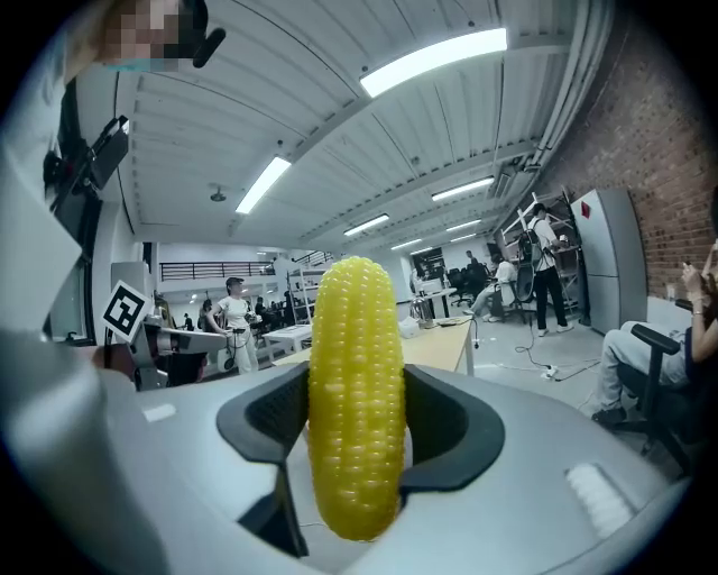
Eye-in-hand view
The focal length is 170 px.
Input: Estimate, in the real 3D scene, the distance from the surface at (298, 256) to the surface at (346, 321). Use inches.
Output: 221.3 in
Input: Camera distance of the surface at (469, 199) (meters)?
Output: 3.774 m
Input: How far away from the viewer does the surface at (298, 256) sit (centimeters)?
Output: 527.5 cm
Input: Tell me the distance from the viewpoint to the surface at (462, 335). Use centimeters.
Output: 78.6 cm
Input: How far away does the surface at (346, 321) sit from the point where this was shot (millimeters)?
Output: 75 mm
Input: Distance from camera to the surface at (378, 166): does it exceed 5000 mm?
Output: nope
